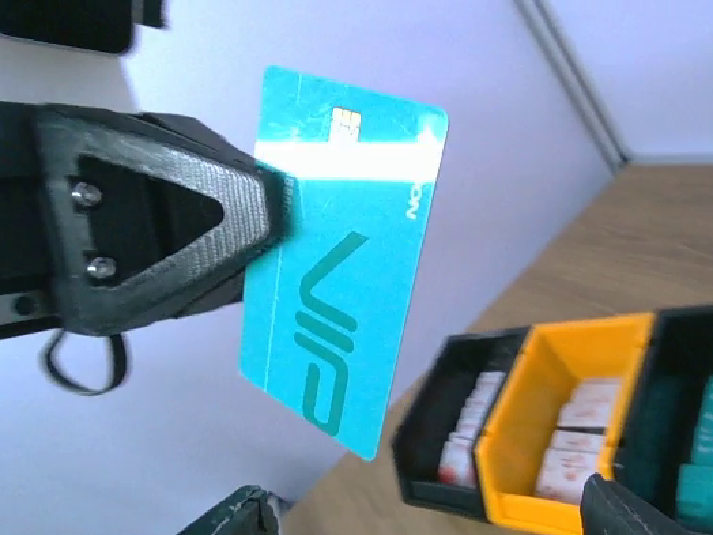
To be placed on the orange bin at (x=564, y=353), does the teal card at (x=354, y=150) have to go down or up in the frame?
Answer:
down
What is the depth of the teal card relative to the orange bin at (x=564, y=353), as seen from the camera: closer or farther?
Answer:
closer
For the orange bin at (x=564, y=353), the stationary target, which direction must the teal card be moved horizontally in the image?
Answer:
right
